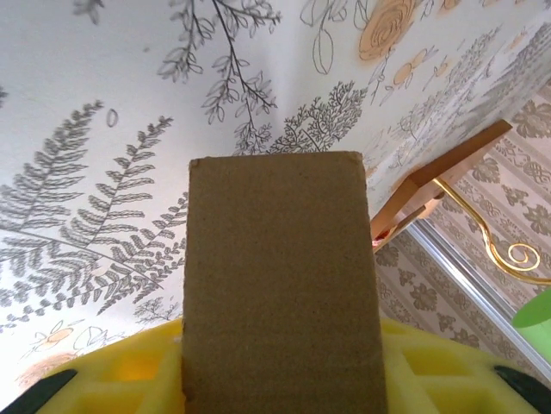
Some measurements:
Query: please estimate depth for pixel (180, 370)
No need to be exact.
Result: approximately 65 mm
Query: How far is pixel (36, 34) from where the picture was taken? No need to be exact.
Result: approximately 59 mm
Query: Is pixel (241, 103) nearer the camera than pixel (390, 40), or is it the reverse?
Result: pixel (241, 103)
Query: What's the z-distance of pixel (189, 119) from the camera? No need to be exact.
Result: approximately 98 mm
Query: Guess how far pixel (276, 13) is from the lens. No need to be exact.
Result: approximately 87 mm
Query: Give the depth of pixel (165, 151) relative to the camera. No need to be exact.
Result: approximately 102 mm
